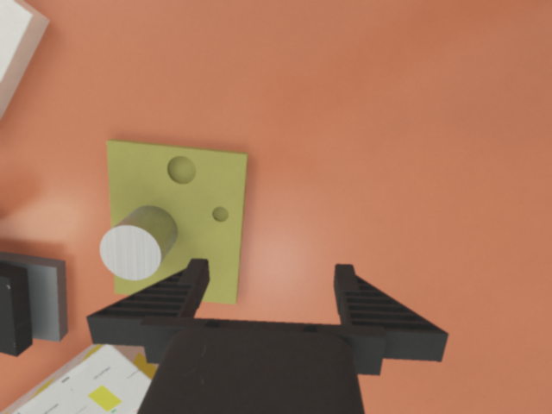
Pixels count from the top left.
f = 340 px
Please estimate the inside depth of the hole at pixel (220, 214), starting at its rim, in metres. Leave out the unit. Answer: 0.004
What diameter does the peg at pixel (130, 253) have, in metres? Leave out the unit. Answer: 0.040
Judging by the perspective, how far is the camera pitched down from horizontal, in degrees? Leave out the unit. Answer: 72
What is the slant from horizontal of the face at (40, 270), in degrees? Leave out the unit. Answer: 1
